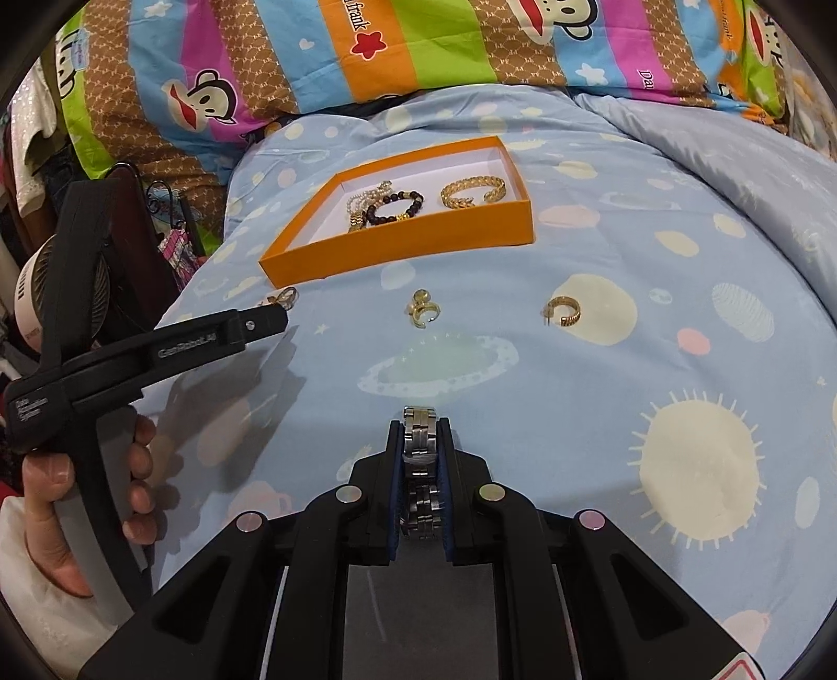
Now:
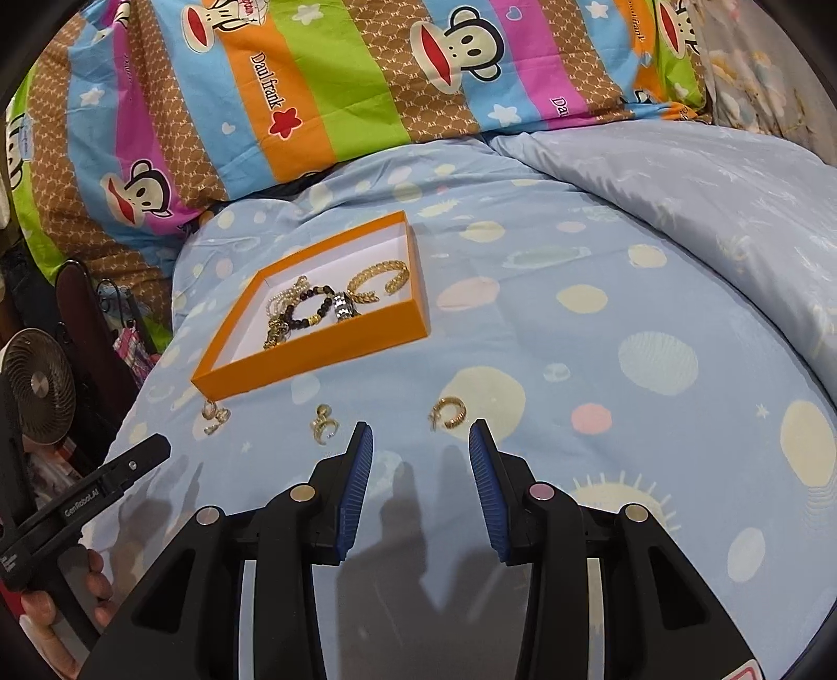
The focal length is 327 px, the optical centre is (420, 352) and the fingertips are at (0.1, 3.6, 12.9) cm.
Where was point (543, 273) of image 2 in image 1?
[640, 214]
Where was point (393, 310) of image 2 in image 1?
[502, 208]
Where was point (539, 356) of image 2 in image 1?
[645, 279]
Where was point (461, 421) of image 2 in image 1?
[576, 321]
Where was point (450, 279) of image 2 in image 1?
[549, 201]
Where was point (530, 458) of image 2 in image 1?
[645, 365]
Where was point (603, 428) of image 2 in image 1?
[703, 351]
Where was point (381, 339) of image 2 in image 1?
[483, 237]
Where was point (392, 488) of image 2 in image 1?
[506, 375]
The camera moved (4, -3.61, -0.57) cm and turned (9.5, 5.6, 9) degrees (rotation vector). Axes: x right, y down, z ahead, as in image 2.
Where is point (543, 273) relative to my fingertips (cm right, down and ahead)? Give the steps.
Same point in image 1: (640, 214)
Lens distortion: too large to triangulate
Estimated depth: about 23.2 cm
Right of the camera: about 9.4 cm
Down from the camera: about -6.0 cm
Offset = (right, down, depth) - fingertips = (9.4, -6.0, 23.2) - (0.1, 3.6, 12.9) = (9.3, -9.6, 10.3) cm
Would the fingertips close on that exact spot? no
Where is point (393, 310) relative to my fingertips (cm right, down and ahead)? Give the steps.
Same point in image 1: (502, 208)
Lens distortion: too large to triangulate
Estimated depth: about 20.3 cm
Right of the camera = (x - centre x) * depth / focal length = (393 - 420) * 20.3 / 327 = -1.7 cm
Down from the camera = (y - centre y) * depth / focal length = (310 - 352) * 20.3 / 327 = -2.6 cm
Offset = (right, down, depth) - fingertips = (-1.7, -2.6, 20.3) - (0.1, 3.6, 12.9) = (-1.8, -6.2, 7.4) cm
Would the fingertips close on that exact spot? no
